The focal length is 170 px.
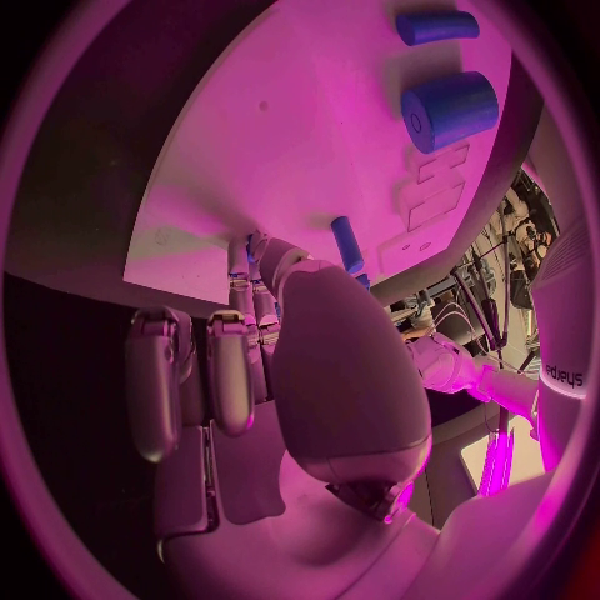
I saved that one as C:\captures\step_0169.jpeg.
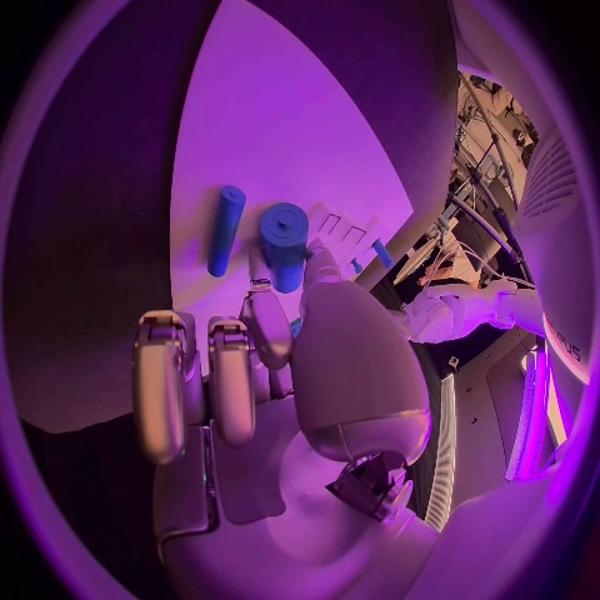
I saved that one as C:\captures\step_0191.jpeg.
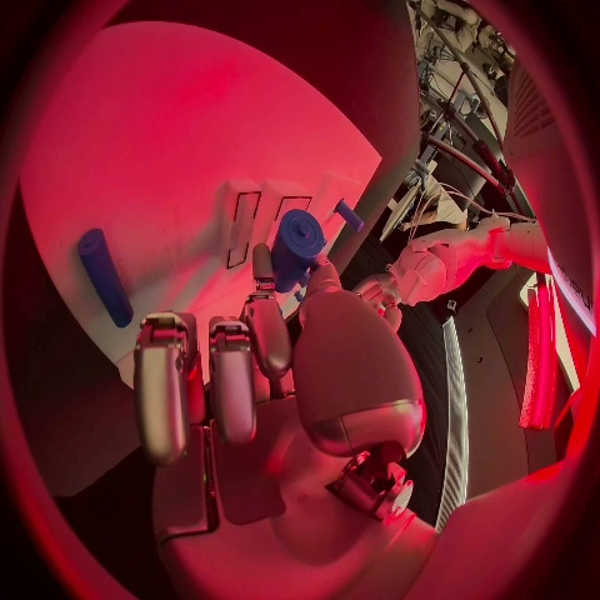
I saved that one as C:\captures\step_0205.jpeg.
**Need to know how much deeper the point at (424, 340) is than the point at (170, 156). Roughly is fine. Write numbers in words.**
One hundred seventy-four centimetres

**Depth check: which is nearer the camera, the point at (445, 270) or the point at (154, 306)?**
The point at (154, 306)

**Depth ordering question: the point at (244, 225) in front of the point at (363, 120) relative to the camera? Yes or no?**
Yes

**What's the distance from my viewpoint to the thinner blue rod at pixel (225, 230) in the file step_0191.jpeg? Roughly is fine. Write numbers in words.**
Nine centimetres

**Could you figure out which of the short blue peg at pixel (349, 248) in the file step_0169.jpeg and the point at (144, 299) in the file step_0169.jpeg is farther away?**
The point at (144, 299) in the file step_0169.jpeg

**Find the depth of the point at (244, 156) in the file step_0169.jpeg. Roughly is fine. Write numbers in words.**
Eight centimetres

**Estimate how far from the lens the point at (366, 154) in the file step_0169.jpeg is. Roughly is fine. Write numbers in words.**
Ten centimetres

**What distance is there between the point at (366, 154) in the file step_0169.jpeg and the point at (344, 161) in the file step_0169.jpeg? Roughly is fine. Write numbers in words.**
Two centimetres

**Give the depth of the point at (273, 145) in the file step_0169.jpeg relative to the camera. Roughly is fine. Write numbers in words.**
Eight centimetres

